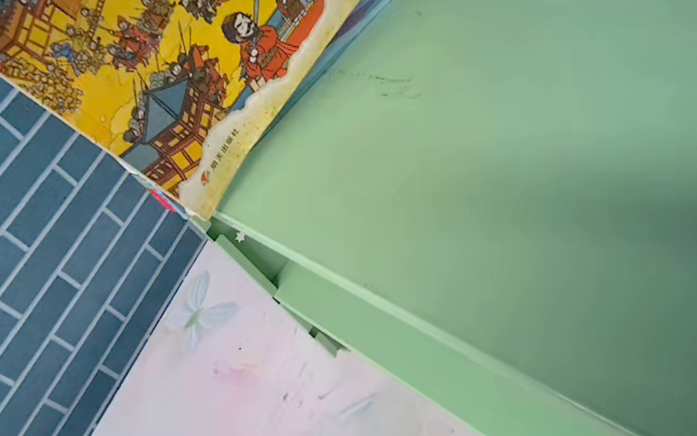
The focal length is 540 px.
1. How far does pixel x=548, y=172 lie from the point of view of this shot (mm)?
about 207 mm
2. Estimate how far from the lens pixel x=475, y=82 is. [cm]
about 25.3 cm
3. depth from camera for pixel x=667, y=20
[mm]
about 223 mm
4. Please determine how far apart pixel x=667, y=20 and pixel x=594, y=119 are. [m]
about 0.052 m
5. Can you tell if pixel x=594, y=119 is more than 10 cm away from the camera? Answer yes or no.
yes
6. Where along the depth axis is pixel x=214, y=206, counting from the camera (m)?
about 0.292 m
